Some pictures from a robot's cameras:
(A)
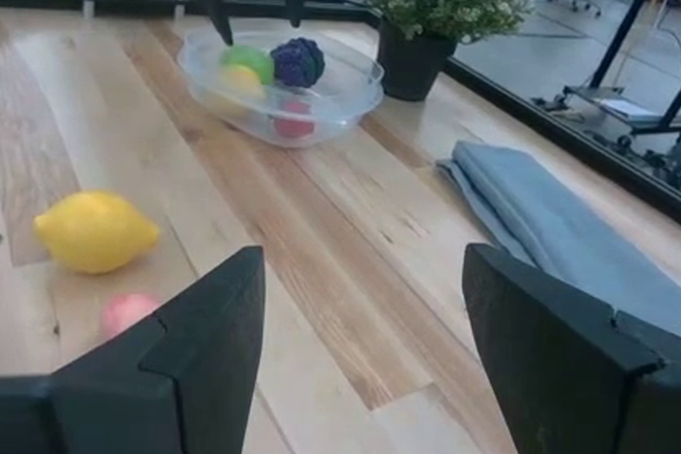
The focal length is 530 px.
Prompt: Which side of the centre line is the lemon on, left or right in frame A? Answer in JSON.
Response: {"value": "left"}

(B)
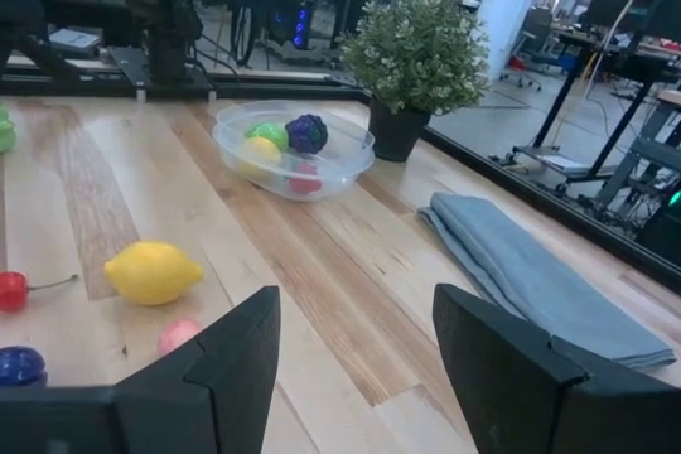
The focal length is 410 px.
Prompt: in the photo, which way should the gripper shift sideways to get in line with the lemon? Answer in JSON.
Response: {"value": "left"}

